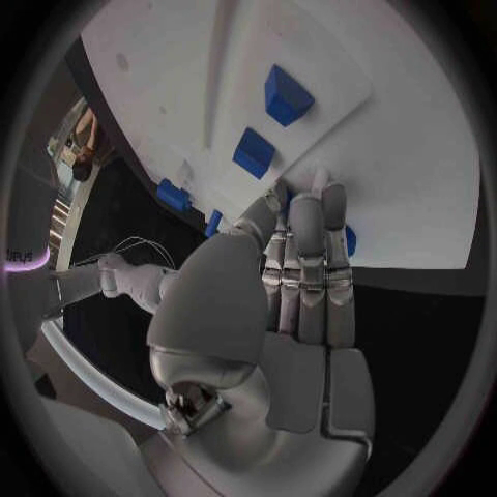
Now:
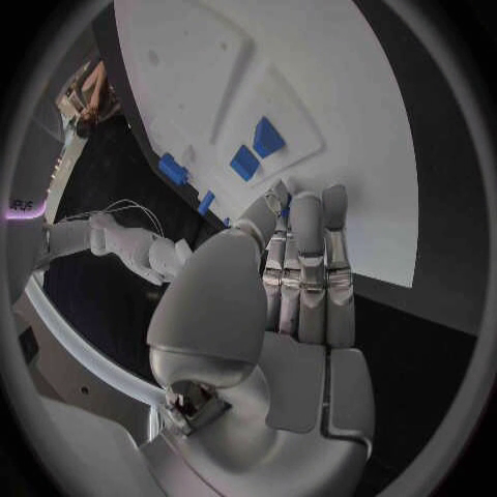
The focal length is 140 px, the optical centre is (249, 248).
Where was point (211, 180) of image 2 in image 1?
[215, 196]
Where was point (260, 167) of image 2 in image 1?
[276, 155]
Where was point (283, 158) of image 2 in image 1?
[311, 128]
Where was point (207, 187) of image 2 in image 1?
[212, 206]
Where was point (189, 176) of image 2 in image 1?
[192, 198]
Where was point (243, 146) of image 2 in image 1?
[248, 129]
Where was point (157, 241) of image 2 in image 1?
[168, 275]
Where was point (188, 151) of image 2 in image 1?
[184, 168]
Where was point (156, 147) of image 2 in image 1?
[153, 175]
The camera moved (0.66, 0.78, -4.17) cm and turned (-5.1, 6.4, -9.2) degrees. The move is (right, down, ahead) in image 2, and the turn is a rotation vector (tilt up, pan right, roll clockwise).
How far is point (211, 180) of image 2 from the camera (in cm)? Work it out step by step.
Match in image 1: (215, 196)
Lens distortion: too large to triangulate
Depth by eye: about 21.9 cm
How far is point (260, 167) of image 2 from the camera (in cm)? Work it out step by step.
Match in image 1: (276, 155)
Lens distortion: too large to triangulate
Depth by eye: about 11.8 cm
